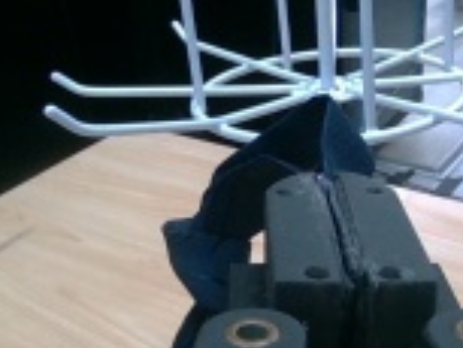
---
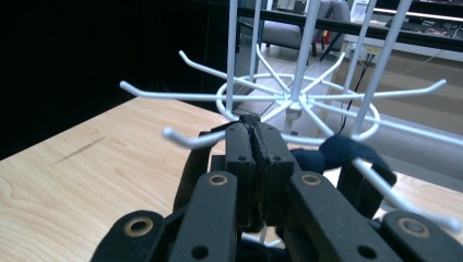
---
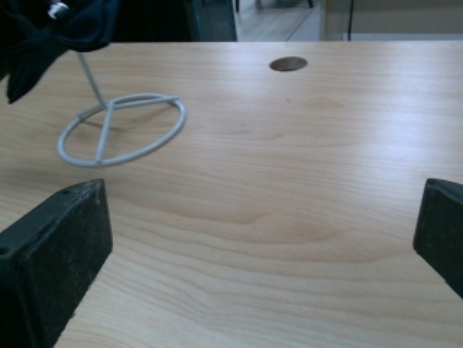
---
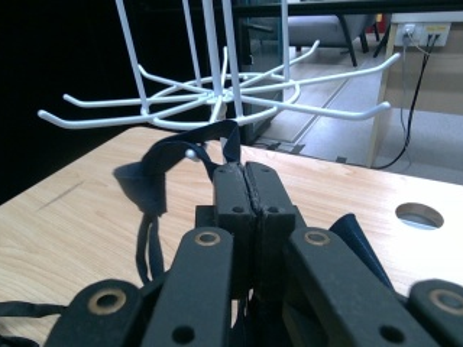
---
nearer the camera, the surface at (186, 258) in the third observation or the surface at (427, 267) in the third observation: surface at (427, 267) in the third observation
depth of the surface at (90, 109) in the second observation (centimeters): 120.8
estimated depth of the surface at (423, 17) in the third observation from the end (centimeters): 137.4
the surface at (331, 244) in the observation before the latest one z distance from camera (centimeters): 19.2
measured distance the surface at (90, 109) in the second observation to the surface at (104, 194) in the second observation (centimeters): 105.4
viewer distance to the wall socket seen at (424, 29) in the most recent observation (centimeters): 119.1
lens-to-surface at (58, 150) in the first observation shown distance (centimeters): 151.6
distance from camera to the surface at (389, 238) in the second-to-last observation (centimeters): 18.8
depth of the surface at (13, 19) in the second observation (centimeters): 82.3
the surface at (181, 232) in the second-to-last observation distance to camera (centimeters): 21.8
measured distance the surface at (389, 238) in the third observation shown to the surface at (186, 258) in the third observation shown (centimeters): 12.5
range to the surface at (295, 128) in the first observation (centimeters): 16.8
